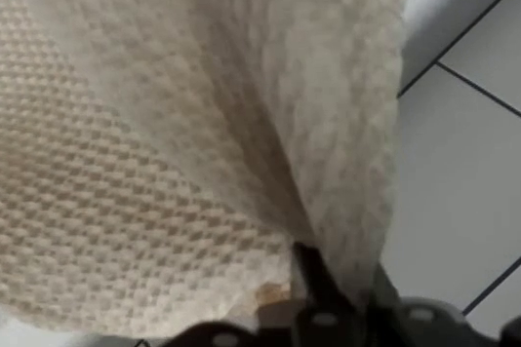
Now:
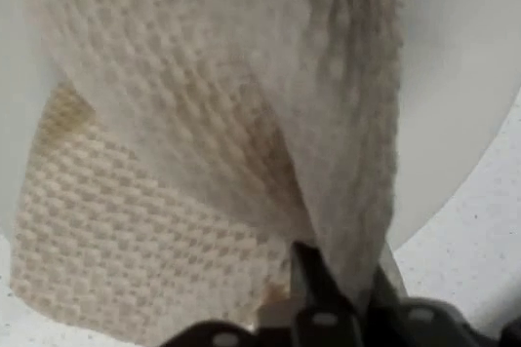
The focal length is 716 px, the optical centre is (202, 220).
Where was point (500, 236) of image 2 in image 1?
hidden
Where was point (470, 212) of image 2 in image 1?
hidden
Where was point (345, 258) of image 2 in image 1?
on the gripper
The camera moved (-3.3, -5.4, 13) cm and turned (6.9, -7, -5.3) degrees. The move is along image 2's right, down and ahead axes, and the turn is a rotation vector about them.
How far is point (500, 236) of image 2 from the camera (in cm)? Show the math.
Same point in image 1: hidden, so can't triangulate
Estimated depth: about 46.0 cm
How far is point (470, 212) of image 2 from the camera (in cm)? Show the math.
Same point in image 1: hidden, so can't triangulate
Estimated depth: about 43.4 cm
